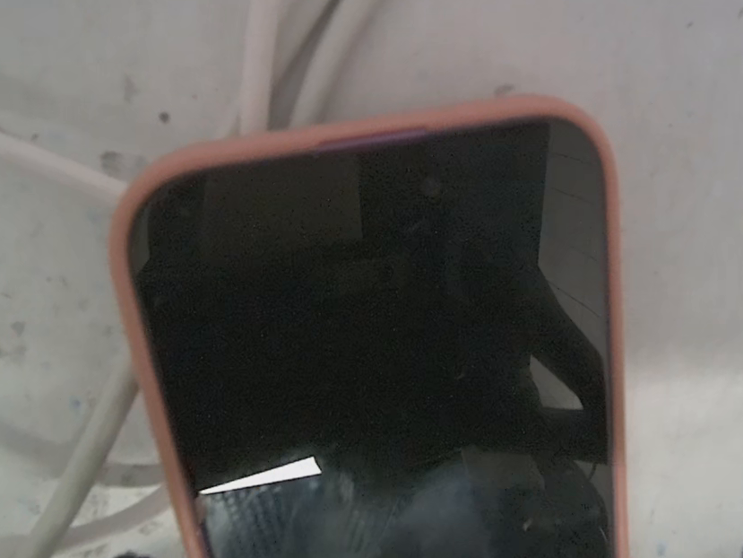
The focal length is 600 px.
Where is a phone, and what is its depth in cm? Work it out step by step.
Position in the image: (370, 277)
Edge pixels: (158, 445), (622, 430)
Apparent span = √((622 − 158)² + (445 − 430)²) = 464 px
True span ≈ 7.3 cm
Depth = focal length × true span ÷ apparent span = 600 × 7.3 ÷ 464 = 9.4 cm
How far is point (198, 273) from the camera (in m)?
0.08
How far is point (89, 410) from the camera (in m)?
0.11
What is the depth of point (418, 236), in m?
0.09
